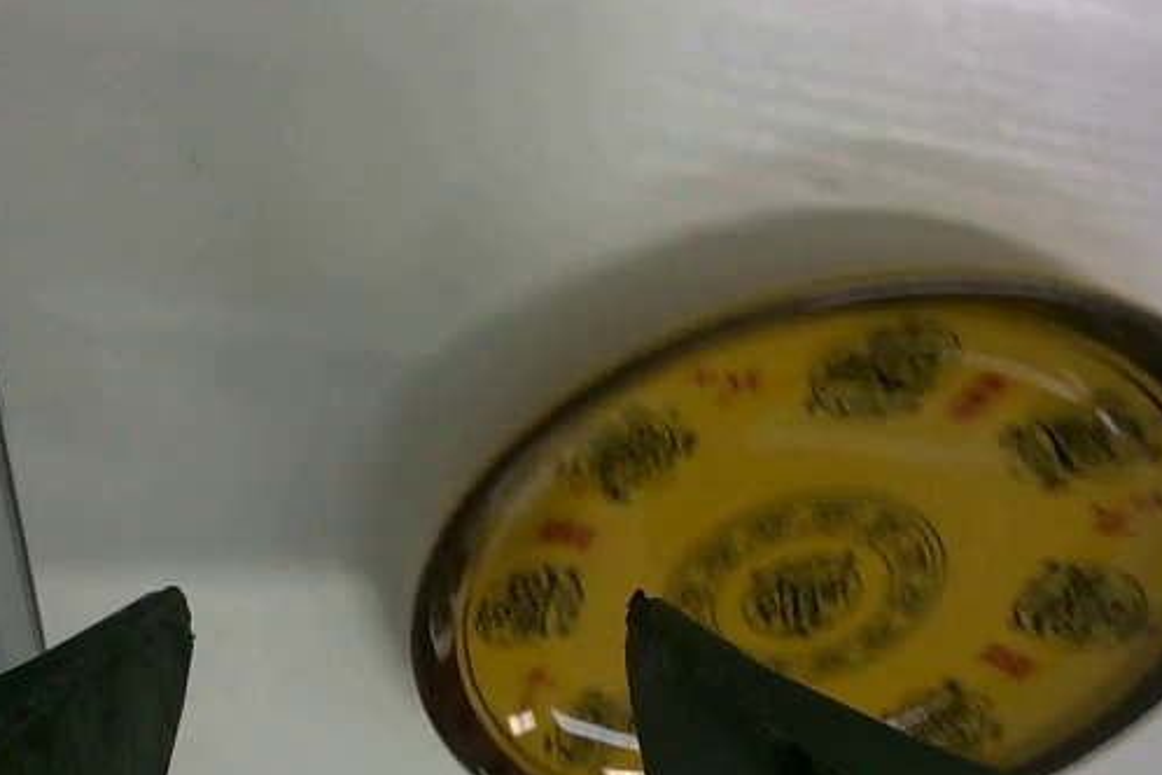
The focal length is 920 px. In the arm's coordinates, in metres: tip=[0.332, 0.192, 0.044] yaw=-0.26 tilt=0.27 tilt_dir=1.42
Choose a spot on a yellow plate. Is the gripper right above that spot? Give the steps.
Yellow plate: pixel (908, 486)
Where the gripper would land: (415, 506)
Offset right in the picture ~ 0.090 m
Offset up in the picture ~ 0.006 m
Picture right, in the arm's axes = (cos(yaw), sin(yaw)) = (cos(-0.26), sin(-0.26)) = (0.966, -0.257)
Picture up, in the arm's axes = (-sin(yaw), cos(yaw)) = (0.257, 0.966)
Move = offset right * picture right + offset up * picture up = 0.090 * (0.966, -0.257) + 0.006 * (0.257, 0.966) = (0.088, -0.017) m
New position = tip + move = (0.332, 0.192) + (0.088, -0.017) = (0.420, 0.175) m
Length of the move = sqrt(0.088**2 + (-0.017)**2) = 0.090 m
Lined up (within 0.02 m)? 0.090 >= 0.02, so no
